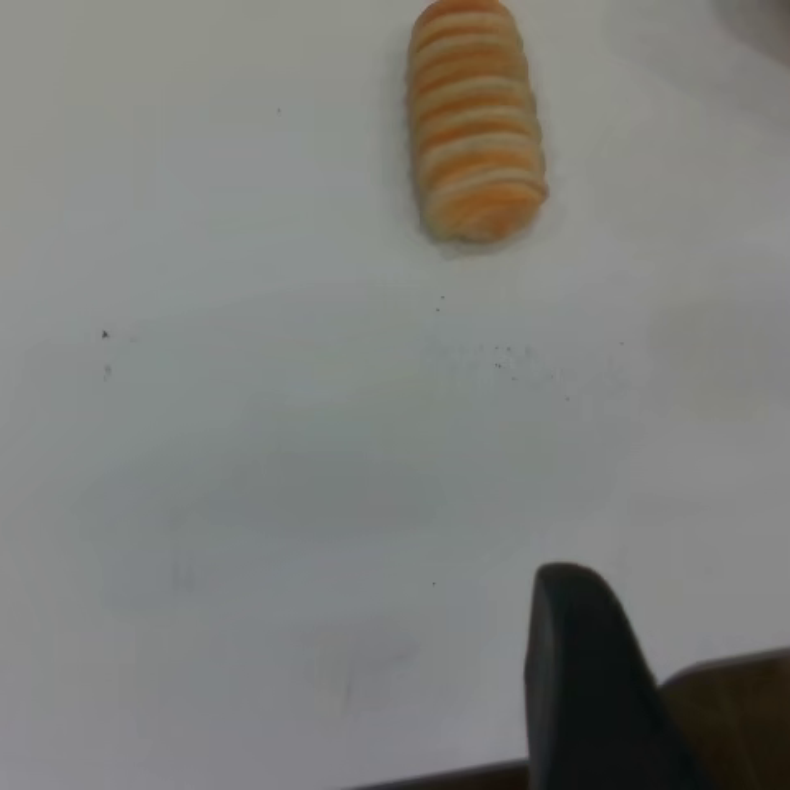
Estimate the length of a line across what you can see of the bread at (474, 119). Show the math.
True size ~ 6.2 cm
Edges: (410, 127), (534, 113)
Apparent size = sqrt((534 - 410)**2 + (127 - 113)**2) = 125 px
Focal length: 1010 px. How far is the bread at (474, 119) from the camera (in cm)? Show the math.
Depth = focal length * true size / apparent size = 1010 * 6.2 / 125 = 50.1 cm
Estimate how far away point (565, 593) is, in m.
0.114
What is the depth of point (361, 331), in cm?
49.5
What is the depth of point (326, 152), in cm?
54.5
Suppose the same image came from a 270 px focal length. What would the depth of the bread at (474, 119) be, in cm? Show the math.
Depth = focal length * true size / apparent size = 270 * 6.2 / 125 = 13.4 cm
